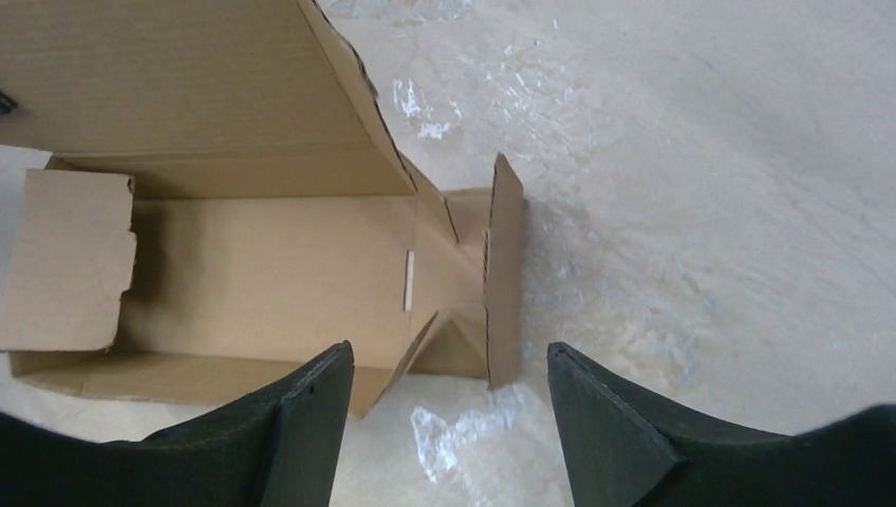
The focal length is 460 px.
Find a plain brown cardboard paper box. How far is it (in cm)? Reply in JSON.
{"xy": [197, 102], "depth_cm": 17.6}
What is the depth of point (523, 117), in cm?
22.4
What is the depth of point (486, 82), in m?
0.233
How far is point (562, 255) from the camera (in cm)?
20.7
